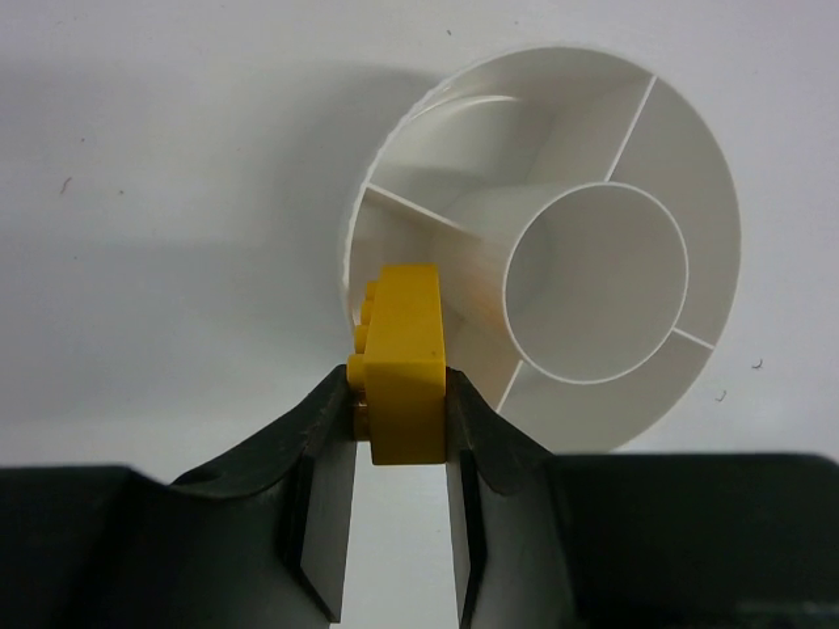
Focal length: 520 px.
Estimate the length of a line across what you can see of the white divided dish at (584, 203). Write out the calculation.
Actual span ≈ 16.7 cm
Edge pixels: (399, 126), (717, 338)
Apparent span = √((717 - 399)² + (338 - 126)²) = 382 px
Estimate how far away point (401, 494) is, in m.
0.284
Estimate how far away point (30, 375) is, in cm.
23.1
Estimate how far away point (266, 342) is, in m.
0.251
